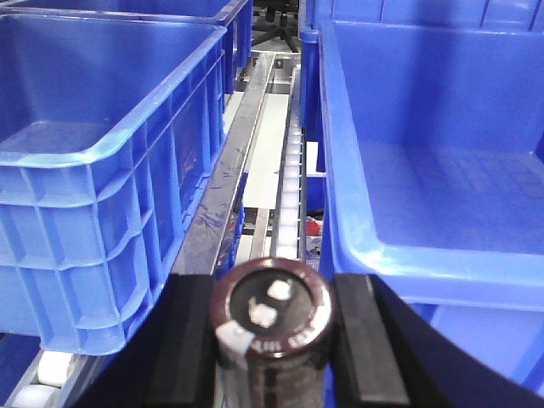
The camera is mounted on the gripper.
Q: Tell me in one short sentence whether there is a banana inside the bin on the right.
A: No, there is no banana in the bin on the right.
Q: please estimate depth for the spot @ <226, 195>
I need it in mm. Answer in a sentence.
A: From the lens, the spot @ <226, 195> is about 502 mm away.
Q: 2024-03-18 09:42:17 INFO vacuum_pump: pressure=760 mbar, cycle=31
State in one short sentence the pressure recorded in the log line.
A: The recorded pressure is 760 mbar.
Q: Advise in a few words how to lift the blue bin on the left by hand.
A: Grip its rim on opposite sides.
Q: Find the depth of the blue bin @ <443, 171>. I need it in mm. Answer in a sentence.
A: In camera coordinates, the blue bin @ <443, 171> has a depth of 556 mm.
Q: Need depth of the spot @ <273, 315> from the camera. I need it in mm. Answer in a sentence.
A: Seen from the camera, the spot @ <273, 315> lies at a depth of 93 mm.
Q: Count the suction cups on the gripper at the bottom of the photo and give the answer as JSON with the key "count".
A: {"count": 1}
